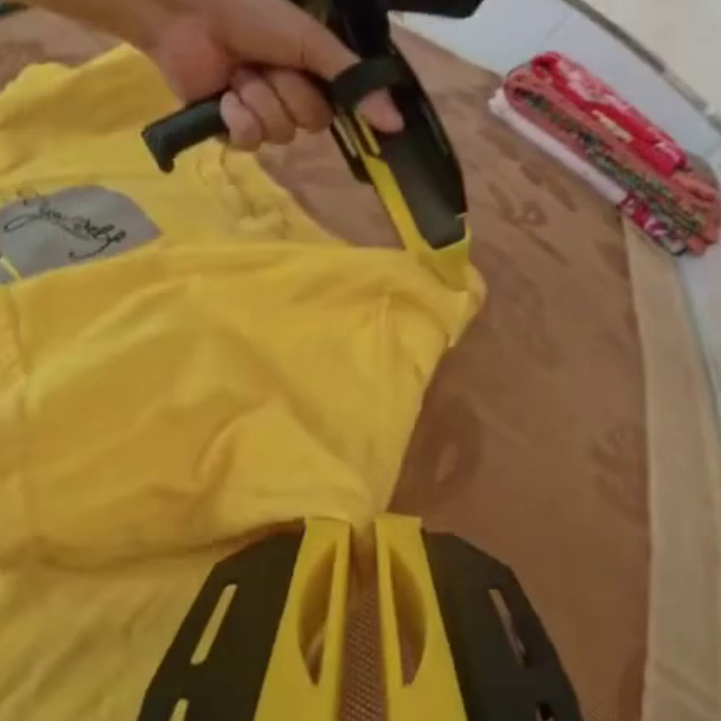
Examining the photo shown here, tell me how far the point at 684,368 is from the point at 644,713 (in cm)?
64.1

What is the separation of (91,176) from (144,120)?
0.540 feet

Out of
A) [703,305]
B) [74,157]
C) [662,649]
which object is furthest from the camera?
[703,305]

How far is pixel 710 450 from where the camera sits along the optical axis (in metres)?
0.59

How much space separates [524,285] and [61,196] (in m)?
0.56

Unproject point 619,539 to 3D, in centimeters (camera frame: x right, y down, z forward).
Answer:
(25.9, 16.0, 40.1)

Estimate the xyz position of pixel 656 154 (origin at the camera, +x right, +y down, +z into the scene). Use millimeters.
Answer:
(790, -629, 1150)

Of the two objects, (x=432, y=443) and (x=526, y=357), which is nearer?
(x=432, y=443)

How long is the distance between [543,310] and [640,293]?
395 millimetres

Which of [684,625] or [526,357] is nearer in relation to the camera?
[684,625]

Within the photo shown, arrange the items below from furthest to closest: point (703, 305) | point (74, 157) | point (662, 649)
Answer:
point (703, 305)
point (74, 157)
point (662, 649)

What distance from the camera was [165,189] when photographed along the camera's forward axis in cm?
48.3

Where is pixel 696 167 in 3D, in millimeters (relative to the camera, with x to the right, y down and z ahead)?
(937, -632, 1158)

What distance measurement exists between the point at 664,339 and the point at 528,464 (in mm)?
556

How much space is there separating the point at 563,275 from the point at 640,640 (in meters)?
0.56

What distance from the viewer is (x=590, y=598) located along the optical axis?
33.9 cm

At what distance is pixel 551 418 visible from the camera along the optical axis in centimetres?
47.3

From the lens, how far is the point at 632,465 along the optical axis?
488mm

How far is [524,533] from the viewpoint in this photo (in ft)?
1.17

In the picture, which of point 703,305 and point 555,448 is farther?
point 703,305

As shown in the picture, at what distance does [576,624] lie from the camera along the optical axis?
317mm

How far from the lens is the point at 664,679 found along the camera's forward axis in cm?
30.7

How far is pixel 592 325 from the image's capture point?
664 mm
